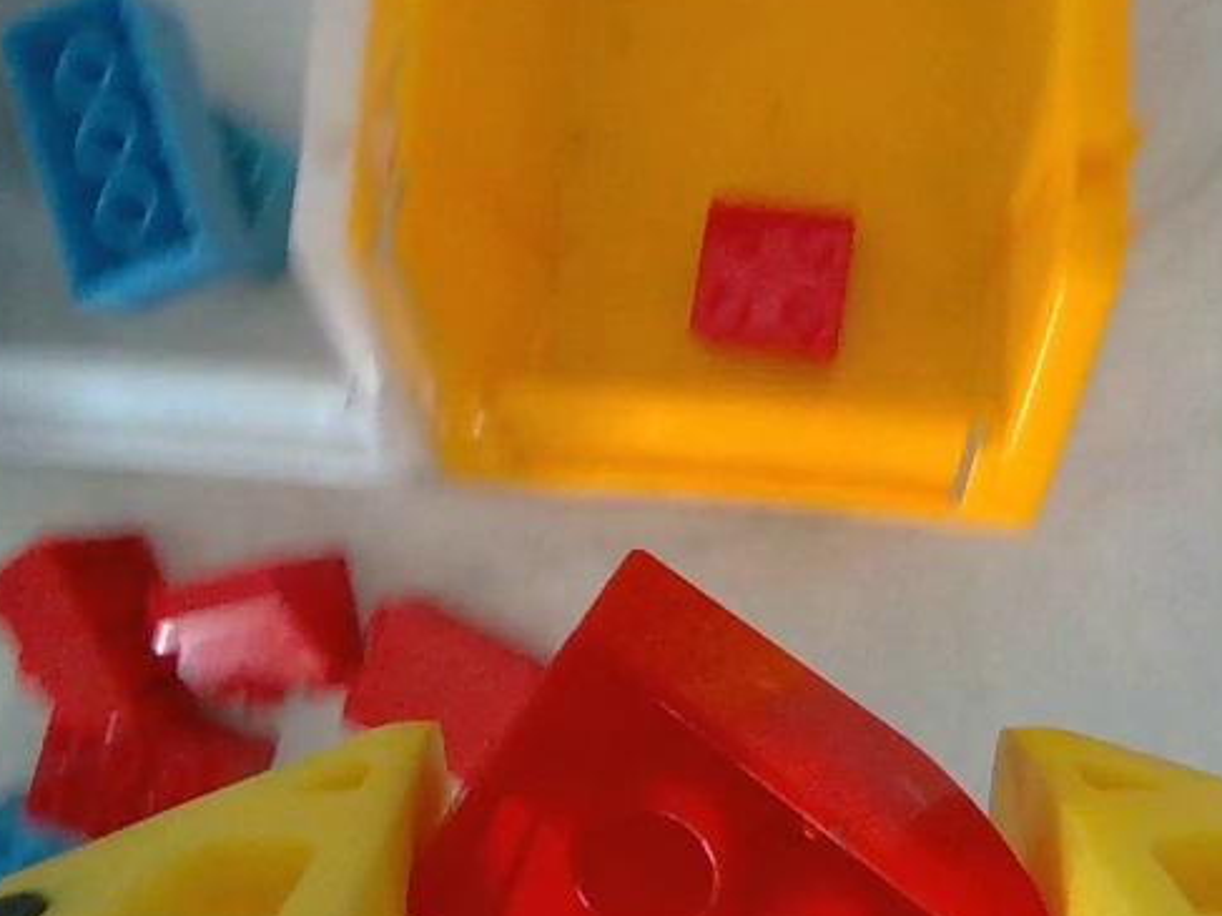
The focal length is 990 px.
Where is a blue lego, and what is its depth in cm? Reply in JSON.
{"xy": [3, 841], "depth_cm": 22.9}
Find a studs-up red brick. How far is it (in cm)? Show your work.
Location: (771, 269)
Opposite edges: (701, 268), (847, 290)
Apparent size = √((847 − 701)² + (290 − 268)²) = 148 px
Actual size ≈ 3.1 cm
Distance = focal length × actual size / apparent size = 990 × 3.1 / 148 = 20.7 cm
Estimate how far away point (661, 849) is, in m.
0.075
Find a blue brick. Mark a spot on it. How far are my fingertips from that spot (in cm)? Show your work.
Where the fingertips would meet: at (729, 784), depth ≈ 9.3 cm
Blue brick: at (119, 131), depth ≈ 20.6 cm
Forward = object depth − fingertip depth = 20.6 − 9.3 = 11.3 cm
Right of the fingertips ≈ -12.7 cm
Down from the fingertips ≈ -9.4 cm
Distance = √(forward² + right² + down²) = √(11.3² + (-12.7)² + (-9.4)²) = 19.4 cm
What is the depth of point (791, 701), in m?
0.085
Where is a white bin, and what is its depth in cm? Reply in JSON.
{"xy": [259, 382], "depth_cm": 19.8}
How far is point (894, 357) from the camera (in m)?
0.221
